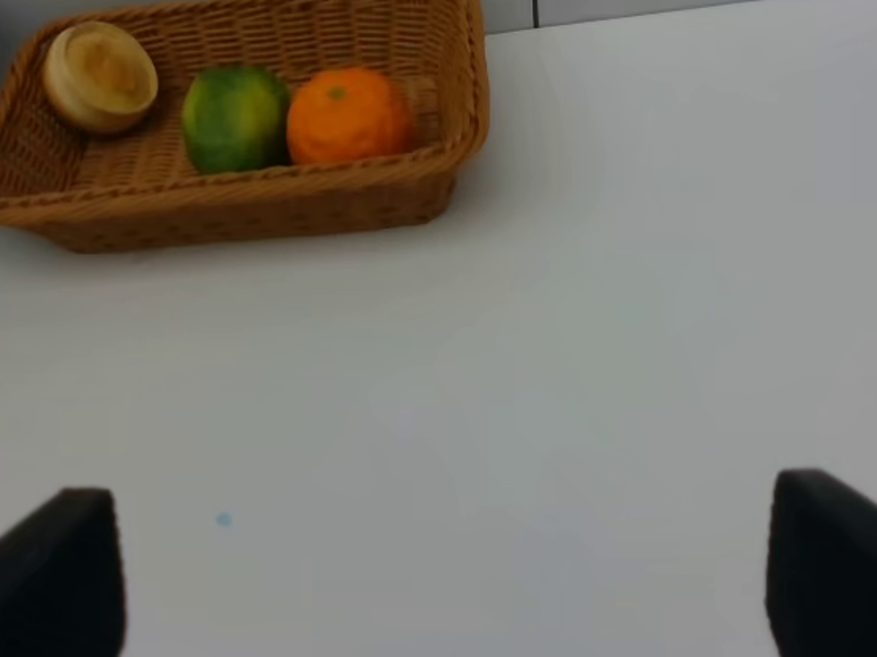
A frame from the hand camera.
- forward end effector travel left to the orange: 42.2 centimeters
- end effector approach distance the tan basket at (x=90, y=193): 39.5 centimeters
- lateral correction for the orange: 3.5 centimeters to the left
